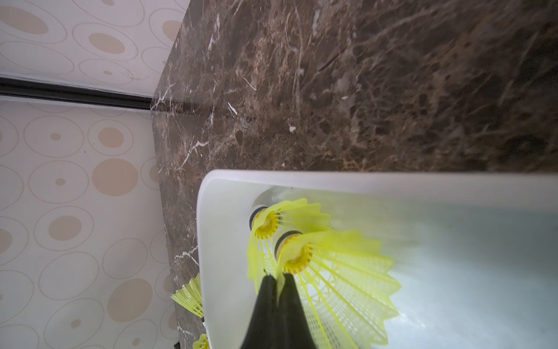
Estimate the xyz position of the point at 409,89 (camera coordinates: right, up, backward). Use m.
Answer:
(0.068, 0.041, -0.102)

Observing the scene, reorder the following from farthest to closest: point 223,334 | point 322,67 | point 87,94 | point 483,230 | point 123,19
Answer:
point 87,94 > point 123,19 > point 223,334 > point 322,67 > point 483,230

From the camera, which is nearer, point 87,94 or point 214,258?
point 214,258

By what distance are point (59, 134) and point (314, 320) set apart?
0.749m

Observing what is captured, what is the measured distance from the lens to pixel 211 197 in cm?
16.1

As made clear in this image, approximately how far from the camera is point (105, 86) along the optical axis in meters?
0.550

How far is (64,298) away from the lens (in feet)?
1.591

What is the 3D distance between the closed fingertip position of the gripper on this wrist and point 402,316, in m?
0.075

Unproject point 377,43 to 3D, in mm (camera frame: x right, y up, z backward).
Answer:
(57, 69, -111)

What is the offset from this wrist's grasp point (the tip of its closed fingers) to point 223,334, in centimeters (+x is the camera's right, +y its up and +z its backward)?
(-4.9, -8.2, -7.7)

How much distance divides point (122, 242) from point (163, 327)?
0.917 feet

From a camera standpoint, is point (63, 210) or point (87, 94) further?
point (87, 94)

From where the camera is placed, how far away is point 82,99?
0.535 metres

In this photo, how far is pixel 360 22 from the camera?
117mm

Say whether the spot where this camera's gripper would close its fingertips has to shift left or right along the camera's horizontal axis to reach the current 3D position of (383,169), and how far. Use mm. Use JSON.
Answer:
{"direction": "right", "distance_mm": 61}

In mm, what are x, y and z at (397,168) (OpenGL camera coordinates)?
(67, 2, -109)

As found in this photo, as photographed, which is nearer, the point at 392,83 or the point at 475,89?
the point at 475,89

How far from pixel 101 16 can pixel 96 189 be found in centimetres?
41.0

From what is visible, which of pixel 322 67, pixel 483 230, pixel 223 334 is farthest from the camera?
pixel 223 334

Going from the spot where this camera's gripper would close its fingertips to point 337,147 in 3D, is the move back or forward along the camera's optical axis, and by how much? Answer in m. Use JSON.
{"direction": "forward", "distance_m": 0.040}

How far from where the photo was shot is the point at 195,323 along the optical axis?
431mm

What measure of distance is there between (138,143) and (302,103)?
0.665 meters

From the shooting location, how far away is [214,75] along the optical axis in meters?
0.264

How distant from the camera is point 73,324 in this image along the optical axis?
1.605 feet

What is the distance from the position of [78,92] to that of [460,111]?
0.784 metres

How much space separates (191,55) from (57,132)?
1.606 ft

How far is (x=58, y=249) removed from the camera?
490mm
